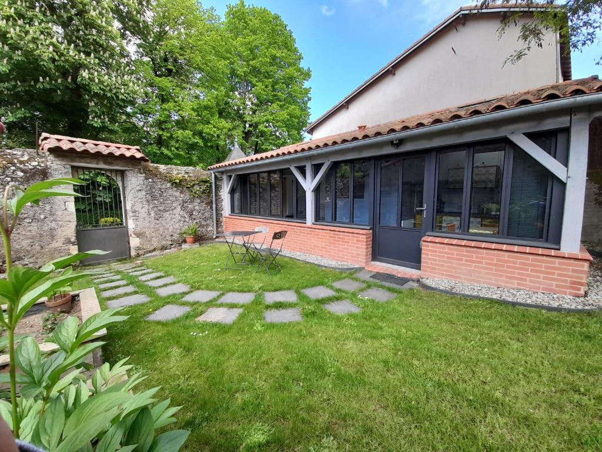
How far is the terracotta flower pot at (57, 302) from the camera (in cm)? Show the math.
Edge pixels: (45, 302), (72, 302)
True span: about 33.4 cm
Span in the image = 72 - 45 = 27 px
Focal length: about 240 px
Distance from the camera = focal length * true span / span in the image = 240 * 33.4 / 27 = 296.9 cm
